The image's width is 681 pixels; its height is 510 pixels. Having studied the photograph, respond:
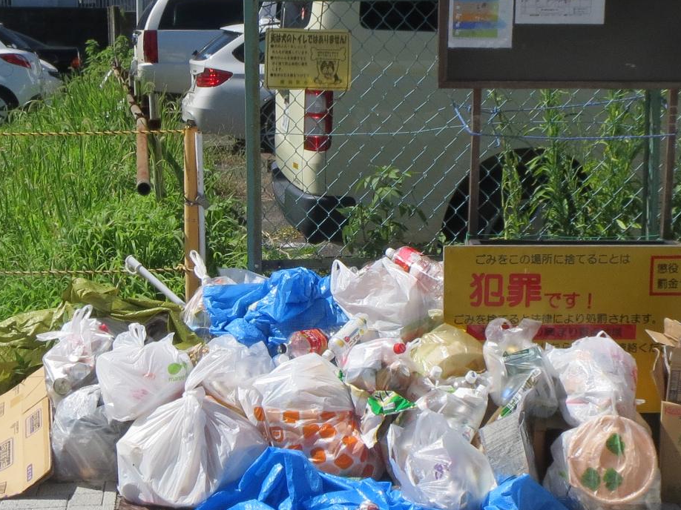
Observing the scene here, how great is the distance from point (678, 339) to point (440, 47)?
1545mm

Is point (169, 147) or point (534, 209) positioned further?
point (169, 147)

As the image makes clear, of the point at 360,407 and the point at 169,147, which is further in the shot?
the point at 169,147

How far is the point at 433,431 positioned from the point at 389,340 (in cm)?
54

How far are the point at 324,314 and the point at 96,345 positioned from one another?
987 millimetres

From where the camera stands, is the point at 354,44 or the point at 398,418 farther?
the point at 354,44

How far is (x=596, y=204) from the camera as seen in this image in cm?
545

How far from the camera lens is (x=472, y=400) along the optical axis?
431 centimetres

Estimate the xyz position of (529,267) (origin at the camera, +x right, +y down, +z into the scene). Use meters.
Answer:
(0.79, 0.05, 4.82)

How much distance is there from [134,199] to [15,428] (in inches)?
81.6

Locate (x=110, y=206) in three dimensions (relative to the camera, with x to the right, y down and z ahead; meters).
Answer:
(-1.26, -0.27, 6.29)

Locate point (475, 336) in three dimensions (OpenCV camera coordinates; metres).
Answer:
(0.56, 0.34, 4.81)

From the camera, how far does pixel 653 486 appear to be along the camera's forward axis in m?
4.22

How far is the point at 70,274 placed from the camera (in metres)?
5.42

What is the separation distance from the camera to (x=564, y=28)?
4.96 m

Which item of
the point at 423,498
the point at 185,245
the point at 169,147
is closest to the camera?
the point at 423,498

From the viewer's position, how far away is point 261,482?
422cm

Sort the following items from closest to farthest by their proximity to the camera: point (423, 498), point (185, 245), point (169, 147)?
point (423, 498)
point (185, 245)
point (169, 147)

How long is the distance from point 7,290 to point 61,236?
0.61m

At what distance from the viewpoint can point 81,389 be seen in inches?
179

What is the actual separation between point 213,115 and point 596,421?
823 cm

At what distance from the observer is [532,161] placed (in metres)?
5.44

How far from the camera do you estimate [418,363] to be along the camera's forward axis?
4.57 metres
